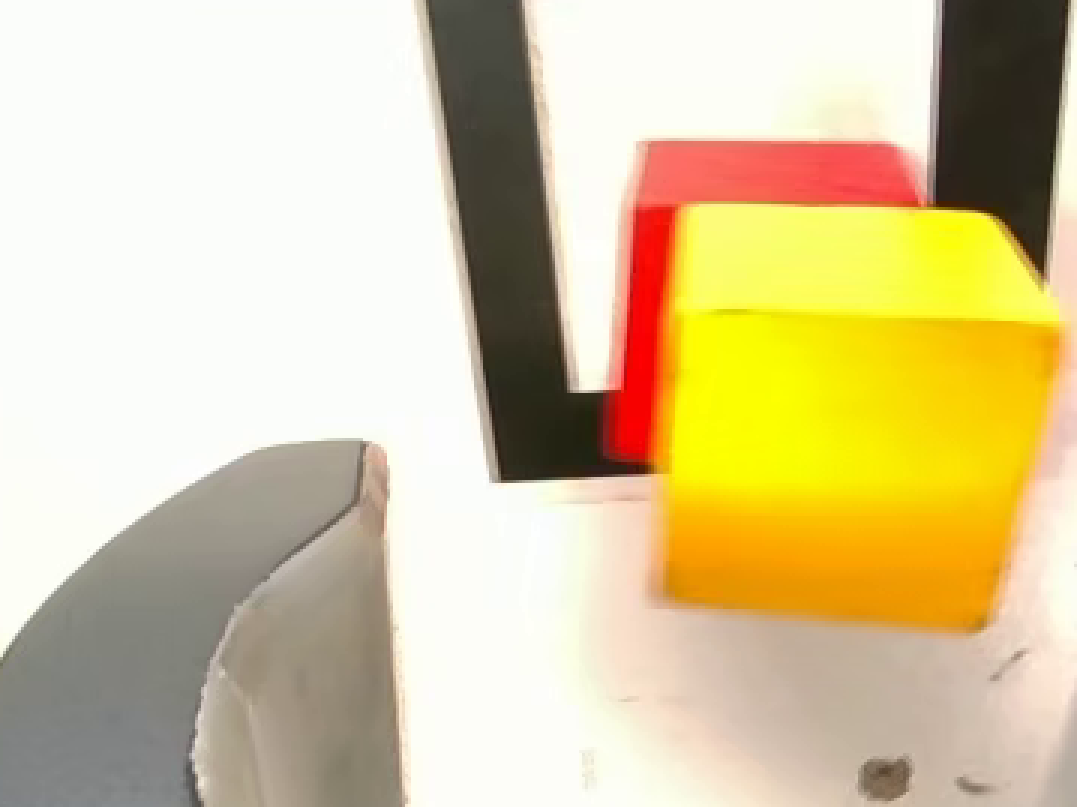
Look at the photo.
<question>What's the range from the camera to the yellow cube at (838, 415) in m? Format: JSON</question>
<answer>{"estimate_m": 0.126}</answer>
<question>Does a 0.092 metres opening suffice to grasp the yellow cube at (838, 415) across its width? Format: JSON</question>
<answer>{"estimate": true}</answer>
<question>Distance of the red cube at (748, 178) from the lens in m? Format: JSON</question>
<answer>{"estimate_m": 0.172}</answer>
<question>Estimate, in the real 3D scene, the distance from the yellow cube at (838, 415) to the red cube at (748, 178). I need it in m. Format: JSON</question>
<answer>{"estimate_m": 0.062}</answer>
